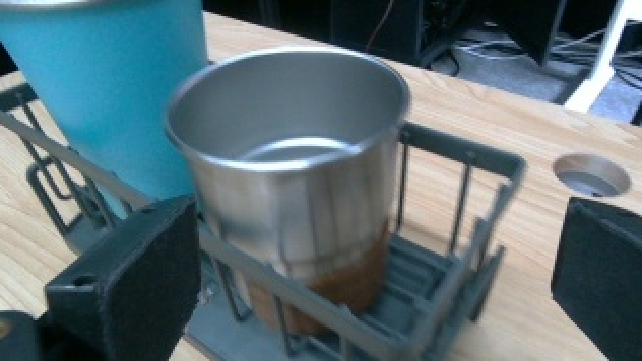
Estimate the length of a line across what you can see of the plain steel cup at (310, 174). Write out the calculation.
Actual size ≈ 6.4 cm
Endpoints: (185, 156), (392, 187)
Size in the image = √((392 - 185)² + (187 - 156)²) = 209 px
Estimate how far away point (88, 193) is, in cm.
24.0
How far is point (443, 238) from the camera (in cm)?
26.7
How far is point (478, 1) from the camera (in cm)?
191.5
